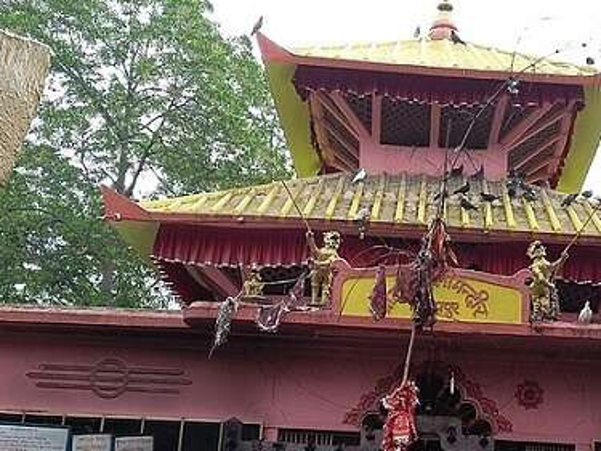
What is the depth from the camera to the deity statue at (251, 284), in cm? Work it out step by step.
Edges: (255, 265), (250, 300)
Physical span across the line of sight ≈ 34.6 cm
Span in pixels = √((255 - 250)² + (300 - 265)²) = 35 px
Focal length ≈ 1020 px
Depth = focal length × physical span / span in pixels = 1020 × 34.6 / 35 = 1008.3 cm
